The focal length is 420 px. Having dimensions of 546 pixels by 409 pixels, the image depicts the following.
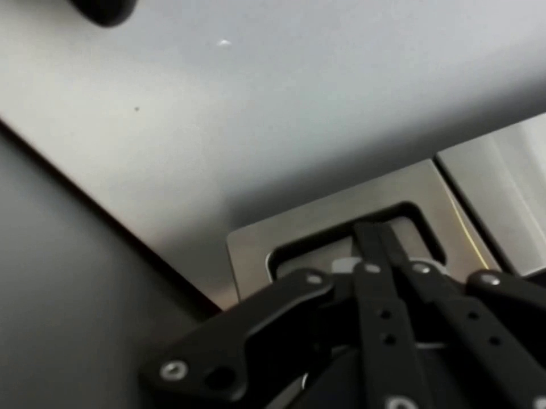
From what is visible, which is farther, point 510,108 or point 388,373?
point 510,108

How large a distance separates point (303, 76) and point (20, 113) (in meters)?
0.095

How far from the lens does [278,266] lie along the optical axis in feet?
0.572

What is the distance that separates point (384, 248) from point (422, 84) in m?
0.076

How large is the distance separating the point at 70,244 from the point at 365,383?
0.519 feet

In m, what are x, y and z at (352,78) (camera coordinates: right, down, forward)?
(0.031, -0.049, 0.160)

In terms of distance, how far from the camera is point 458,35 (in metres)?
0.155

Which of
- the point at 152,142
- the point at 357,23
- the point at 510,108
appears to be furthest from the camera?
the point at 510,108

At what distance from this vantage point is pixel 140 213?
194 millimetres

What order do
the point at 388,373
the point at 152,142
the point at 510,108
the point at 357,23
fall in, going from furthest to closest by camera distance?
the point at 510,108 > the point at 152,142 > the point at 357,23 > the point at 388,373

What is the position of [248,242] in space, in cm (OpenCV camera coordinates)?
(-1.0, 1.6, 17.9)

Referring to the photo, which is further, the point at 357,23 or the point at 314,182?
the point at 314,182

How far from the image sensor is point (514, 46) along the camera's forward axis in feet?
0.547

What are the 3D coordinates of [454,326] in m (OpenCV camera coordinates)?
(0.040, 0.027, 0.091)

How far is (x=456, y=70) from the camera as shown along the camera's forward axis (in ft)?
0.556

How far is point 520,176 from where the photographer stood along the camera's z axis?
0.164 metres

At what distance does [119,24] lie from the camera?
0.113 meters

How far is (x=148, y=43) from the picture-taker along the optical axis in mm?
129

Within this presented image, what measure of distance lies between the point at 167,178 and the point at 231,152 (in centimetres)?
3.0

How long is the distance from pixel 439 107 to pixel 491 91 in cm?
2.5

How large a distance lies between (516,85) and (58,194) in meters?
0.205

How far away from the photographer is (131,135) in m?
0.157
